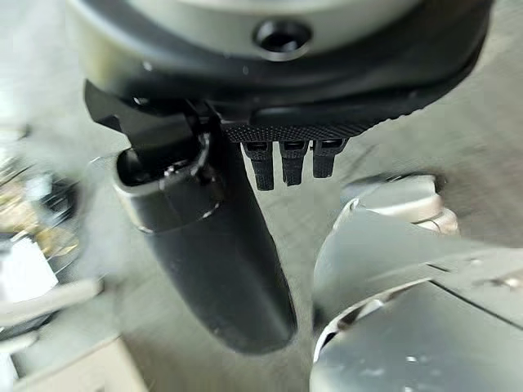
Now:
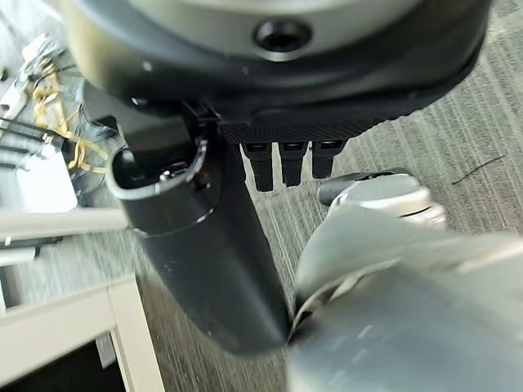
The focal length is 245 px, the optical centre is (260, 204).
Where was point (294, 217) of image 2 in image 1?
hidden
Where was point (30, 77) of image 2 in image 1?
out of view
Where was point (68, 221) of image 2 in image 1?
[38, 303]
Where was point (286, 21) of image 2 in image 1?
on the gripper
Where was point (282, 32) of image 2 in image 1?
on the gripper
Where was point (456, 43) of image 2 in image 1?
on the gripper
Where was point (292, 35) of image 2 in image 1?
on the gripper
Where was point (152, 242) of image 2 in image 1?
on the gripper
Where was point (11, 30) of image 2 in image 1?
out of view
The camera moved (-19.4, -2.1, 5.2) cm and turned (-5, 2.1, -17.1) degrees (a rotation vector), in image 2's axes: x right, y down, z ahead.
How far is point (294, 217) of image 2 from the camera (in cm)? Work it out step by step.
Same point in image 1: hidden, so can't triangulate
Estimated depth ≈ 63.4 cm
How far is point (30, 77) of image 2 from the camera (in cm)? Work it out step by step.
Same point in image 1: out of view, so can't triangulate
Estimated depth ≈ 85.5 cm
